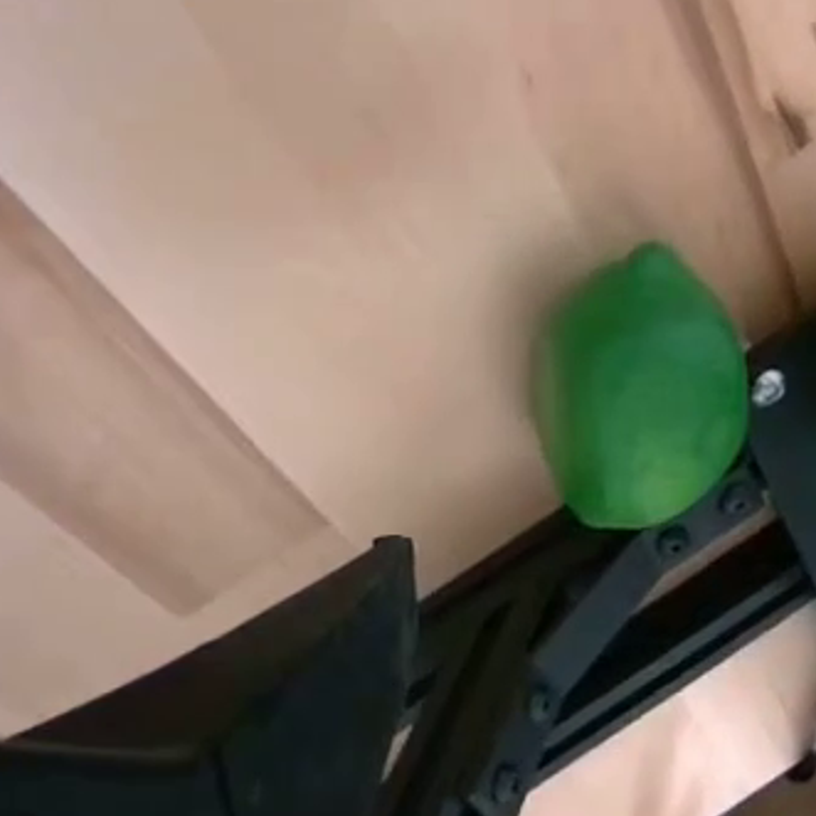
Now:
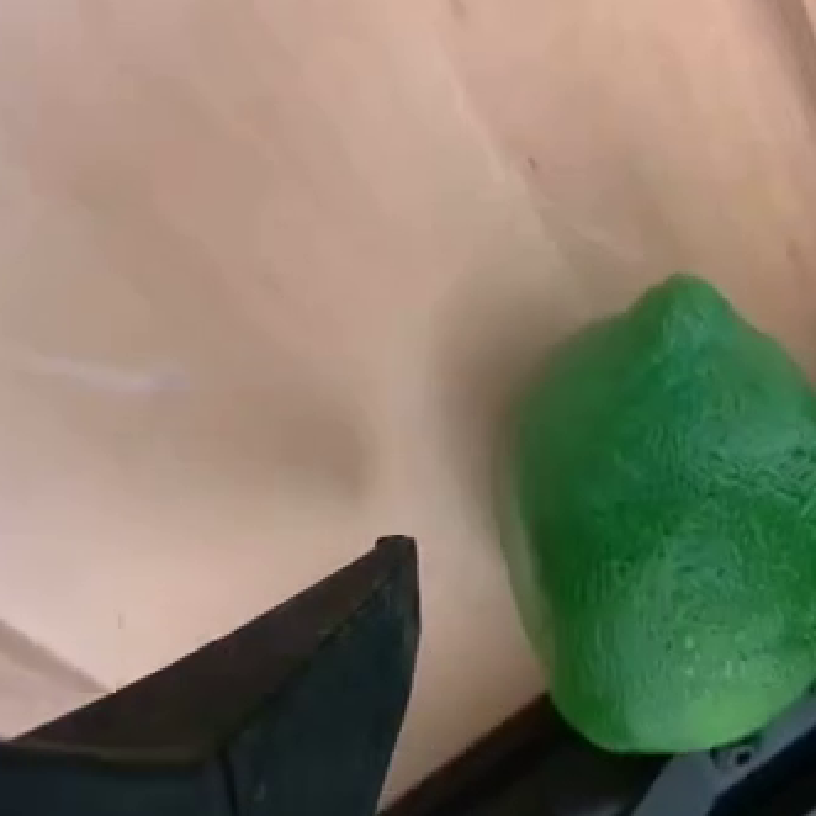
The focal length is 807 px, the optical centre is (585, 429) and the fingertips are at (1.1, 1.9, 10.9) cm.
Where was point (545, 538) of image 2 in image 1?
[569, 379]
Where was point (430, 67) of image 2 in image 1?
[512, 114]
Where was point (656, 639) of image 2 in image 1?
[623, 437]
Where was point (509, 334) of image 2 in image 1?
[549, 270]
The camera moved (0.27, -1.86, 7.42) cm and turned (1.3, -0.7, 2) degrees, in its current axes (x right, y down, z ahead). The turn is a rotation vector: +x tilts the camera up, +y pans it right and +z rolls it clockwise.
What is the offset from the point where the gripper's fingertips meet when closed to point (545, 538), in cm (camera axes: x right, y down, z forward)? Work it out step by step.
In image 1: (569, 379)
Lens distortion: small
Without the rotation = (569, 379) rotated by (-1.3, 0.7, -2) degrees = (577, 398)
Disparity in y = 398 - 538 = -140 px
Pixels from centre = 398 - 429 = -31 px
Depth = (focal length * move down - pixels from centre * move ahead) / disparity = (807 * (-1.86) - (-31) * 7.42) / (-140) = (-1501.02 - (-230.02)) / (-140) = -1271 / (-140) = 9.1 cm
Right of the camera = (x - centre x) * depth / focal length = (545 - 585) * 9.1 / 807 = -0.5 cm
Down from the camera = (y - centre y) * depth / focal length = (538 - 429) * 9.1 / 807 = 1.2 cm
Offset = (right, down, depth) - fingertips = (-0.5, 1.2, 9.1) - (1.1, 1.9, 10.9) = (-1.6, -0.7, -1.8) cm
Between the fingers? maybe
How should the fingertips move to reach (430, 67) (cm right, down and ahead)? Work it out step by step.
In image 1: (512, 114)
Lens distortion: small
Without the rotation = (512, 114) rotated by (-1.3, 0.7, -2) degrees = (512, 138)
Disparity in x = 512 - 430 = 82 px
Pixels from centre = 512 - 585 = -73 px
Depth = (focal length * move right - pixels from centre * move ahead) / disparity = (807 * 0.27 - (-73) * 7.42) / 82 = (217.89 - (-541.66)) / 82 = 759.55 / 82 = 9.3 cm
Right of the camera = (x - centre x) * depth / focal length = (430 - 585) * 9.3 / 807 = -1.8 cm
Down from the camera = (y - centre y) * depth / focal length = (67 - 429) * 9.3 / 807 = -4.2 cm
Offset = (right, down, depth) - fingertips = (-1.8, -4.2, 9.3) - (1.1, 1.9, 10.9) = (-2.9, -6.1, -1.6) cm
Between the fingers? no
